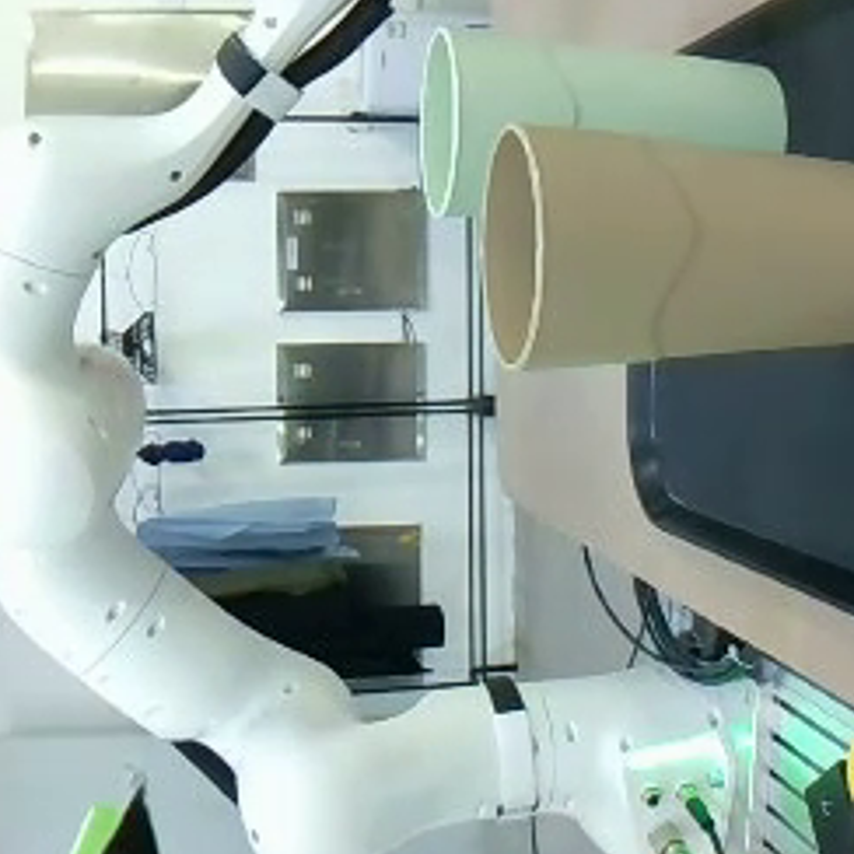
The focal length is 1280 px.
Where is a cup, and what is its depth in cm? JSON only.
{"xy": [491, 78], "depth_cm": 51.6}
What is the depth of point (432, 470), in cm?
456.5
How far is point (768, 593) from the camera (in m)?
0.602
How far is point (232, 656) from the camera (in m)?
0.932
